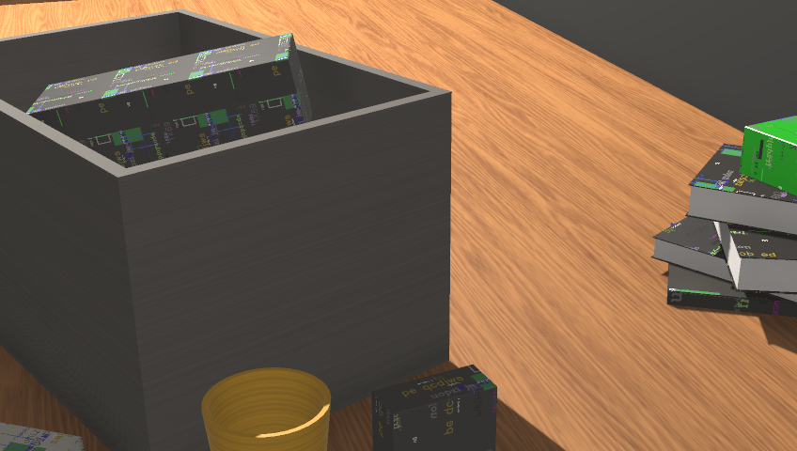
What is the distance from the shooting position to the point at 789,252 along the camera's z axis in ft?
2.929

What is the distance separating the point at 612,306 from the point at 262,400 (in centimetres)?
39.7

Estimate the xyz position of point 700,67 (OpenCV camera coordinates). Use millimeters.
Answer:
(401, -210, 1455)

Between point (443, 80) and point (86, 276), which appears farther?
point (443, 80)

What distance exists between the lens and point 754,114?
1.353 meters

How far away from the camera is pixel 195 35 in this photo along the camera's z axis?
3.356 feet

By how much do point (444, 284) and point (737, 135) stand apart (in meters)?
0.676

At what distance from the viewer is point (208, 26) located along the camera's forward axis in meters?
1.000

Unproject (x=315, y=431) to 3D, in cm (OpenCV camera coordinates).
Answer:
(-4.6, 11.4, 60.5)

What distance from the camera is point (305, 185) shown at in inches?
28.36

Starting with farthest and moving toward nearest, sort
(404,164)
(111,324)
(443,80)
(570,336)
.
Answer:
(443,80), (570,336), (404,164), (111,324)

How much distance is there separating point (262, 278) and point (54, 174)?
148 mm

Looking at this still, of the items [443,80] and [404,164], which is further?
[443,80]

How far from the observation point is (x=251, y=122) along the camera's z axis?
0.798 metres

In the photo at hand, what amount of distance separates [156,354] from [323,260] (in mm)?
133

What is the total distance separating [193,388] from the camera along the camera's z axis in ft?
2.329

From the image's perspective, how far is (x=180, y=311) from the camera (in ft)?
2.248

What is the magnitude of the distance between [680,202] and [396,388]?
593 millimetres

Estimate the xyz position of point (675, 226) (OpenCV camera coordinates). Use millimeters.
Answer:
(258, 1, 1022)

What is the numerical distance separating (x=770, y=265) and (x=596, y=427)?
222 millimetres

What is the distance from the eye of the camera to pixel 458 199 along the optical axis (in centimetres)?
118.2

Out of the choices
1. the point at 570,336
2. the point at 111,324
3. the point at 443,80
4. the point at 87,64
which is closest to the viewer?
the point at 111,324

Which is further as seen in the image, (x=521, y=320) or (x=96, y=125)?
(x=521, y=320)
